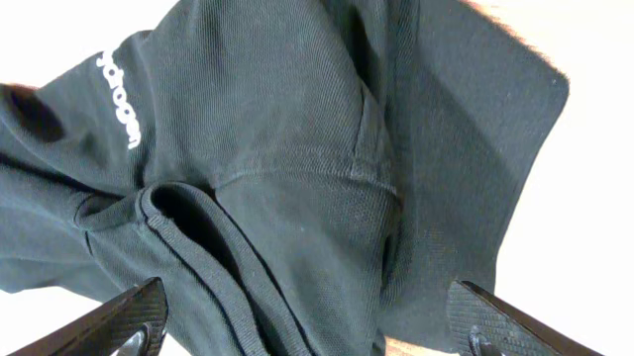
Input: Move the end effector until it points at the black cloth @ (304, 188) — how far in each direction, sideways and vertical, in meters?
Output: For a straight-on approach to the black cloth, shift the end effector 0.004 m to the left and 0.011 m up.
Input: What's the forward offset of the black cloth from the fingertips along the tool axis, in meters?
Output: Projected onto the approach axis, the distance from the fingertips to the black cloth comes to 0.049 m.
